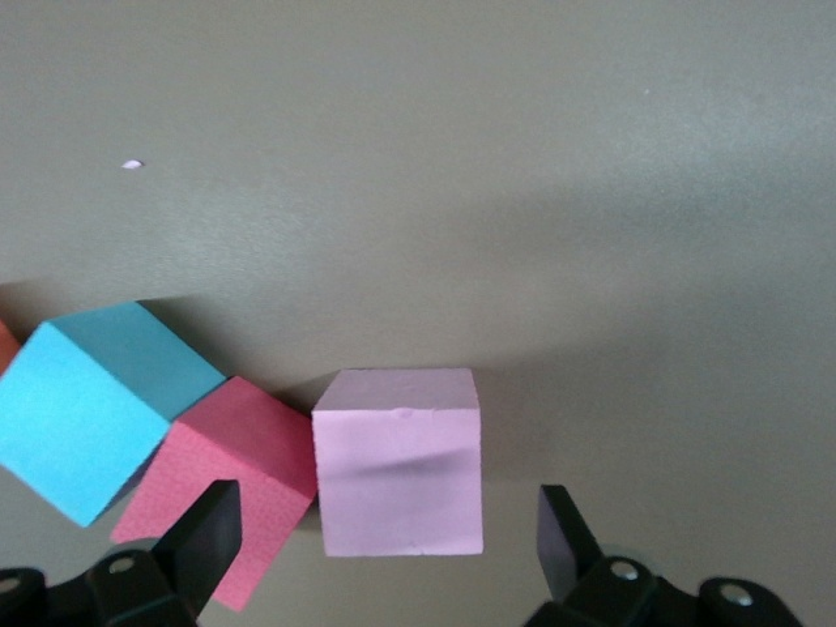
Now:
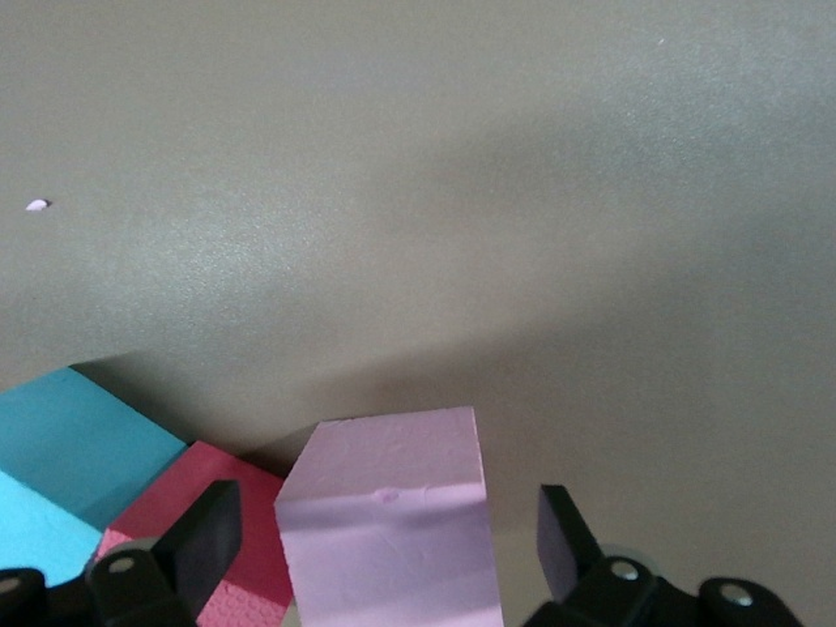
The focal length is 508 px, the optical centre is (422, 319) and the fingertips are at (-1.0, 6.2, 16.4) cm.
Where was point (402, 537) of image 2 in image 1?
[412, 445]
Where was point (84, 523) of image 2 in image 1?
[156, 414]
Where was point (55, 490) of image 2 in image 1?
[134, 387]
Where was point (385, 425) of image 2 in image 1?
[398, 374]
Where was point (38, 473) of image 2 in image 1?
[120, 373]
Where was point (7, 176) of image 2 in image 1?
[111, 139]
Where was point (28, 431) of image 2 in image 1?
[112, 342]
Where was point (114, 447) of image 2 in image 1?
[173, 367]
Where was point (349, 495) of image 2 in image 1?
[373, 410]
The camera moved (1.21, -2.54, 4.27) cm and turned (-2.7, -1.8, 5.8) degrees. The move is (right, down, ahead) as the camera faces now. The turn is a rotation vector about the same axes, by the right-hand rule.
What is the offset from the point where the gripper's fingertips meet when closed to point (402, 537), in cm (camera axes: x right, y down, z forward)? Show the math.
In image 1: (412, 445)
Lens distortion: small
Without the rotation = (412, 445) rotated by (2.7, 1.8, -5.8) degrees = (439, 419)
Disparity in y = 419 - 537 = -118 px
Pixels from centre = 419 - 319 = 100 px
Depth = (focal length × move down - pixels from centre × move ahead) / disparity = (508 × (-2.54) - 100 × 4.27) / (-118) = (-1290.32 - 427) / (-118) = -1717.32 / (-118) = 14.6 cm
Right of the camera = (x - centre x) × depth / focal length = (402 - 422) × 14.6 / 508 = -0.6 cm
Down from the camera = (y - centre y) × depth / focal length = (537 - 319) × 14.6 / 508 = 6.3 cm
Offset = (right, down, depth) - fingertips = (-0.6, 6.3, 14.6) - (-1.0, 6.2, 16.4) = (0.4, 0.1, -1.8) cm
Is that point where the fingertips would close? yes
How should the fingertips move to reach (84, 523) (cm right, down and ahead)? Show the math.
In image 1: (156, 414)
Lens distortion: small
Without the rotation = (156, 414) rotated by (2.7, 1.8, -5.8) degrees = (188, 413)
Disparity in y = 413 - 523 = -110 px
Pixels from centre = 413 - 319 = 94 px
Depth = (focal length × move down - pixels from centre × move ahead) / disparity = (508 × (-2.54) - 94 × 4.27) / (-110) = (-1290.32 - 401.38) / (-110) = -1691.7 / (-110) = 15.4 cm
Right of the camera ≈ -10.4 cm
Down from the camera ≈ 6.3 cm
Offset = (right, down, depth) - fingertips = (-10.4, 6.3, 15.4) - (-1.0, 6.2, 16.4) = (-9.4, 0.1, -1.0) cm
Is that point where the fingertips would close? no
